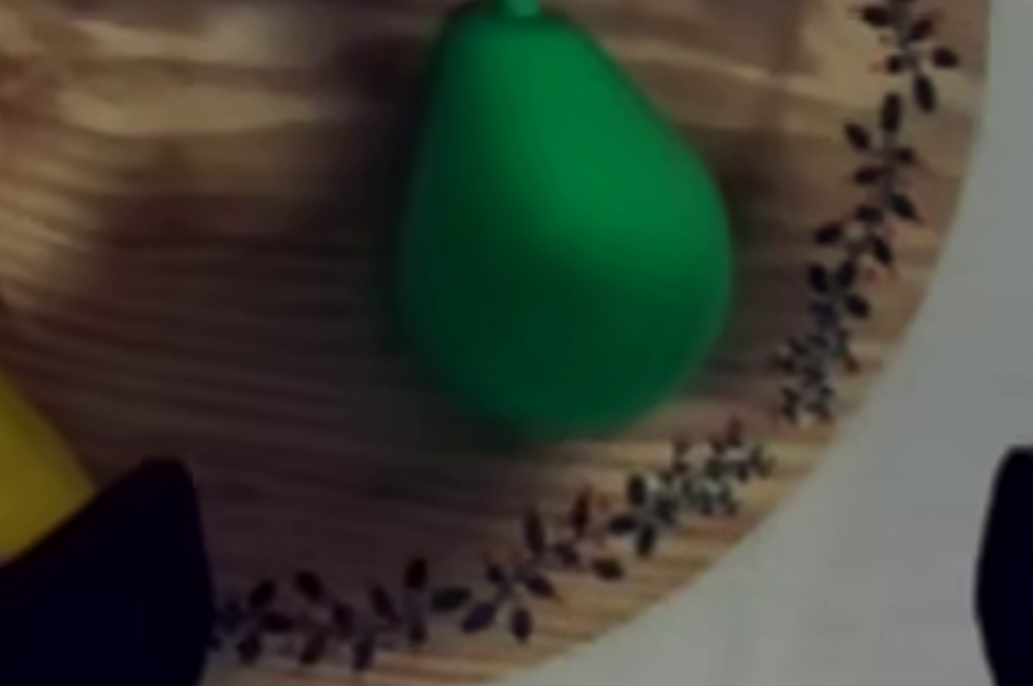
**Question:** Determine the physical width of the pear. (Unit: inches) Tell me briefly.
**Answer:** Around 2.3 inches, I'd say.

**Question:** Tell me the distance from the camera to the pear. (Unit: inches) Answer in a sentence.
**Answer:** It's about 8.3 inches away.

